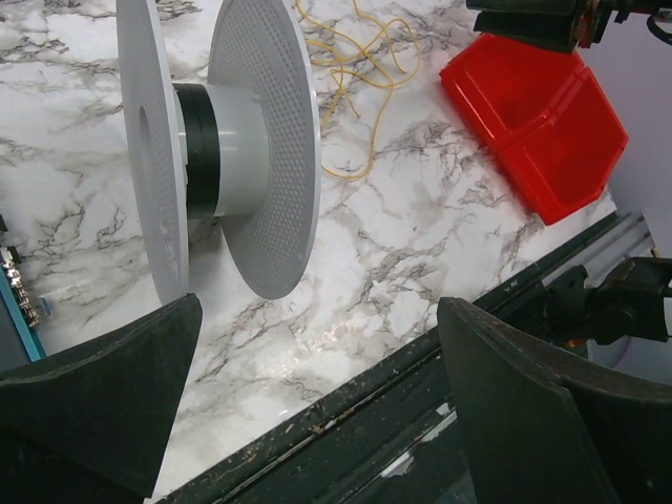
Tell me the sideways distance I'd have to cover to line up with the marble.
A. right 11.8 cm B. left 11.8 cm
A
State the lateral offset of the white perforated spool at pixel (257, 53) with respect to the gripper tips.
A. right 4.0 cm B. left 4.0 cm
B
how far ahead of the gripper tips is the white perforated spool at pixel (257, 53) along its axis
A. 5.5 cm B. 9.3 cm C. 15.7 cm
C
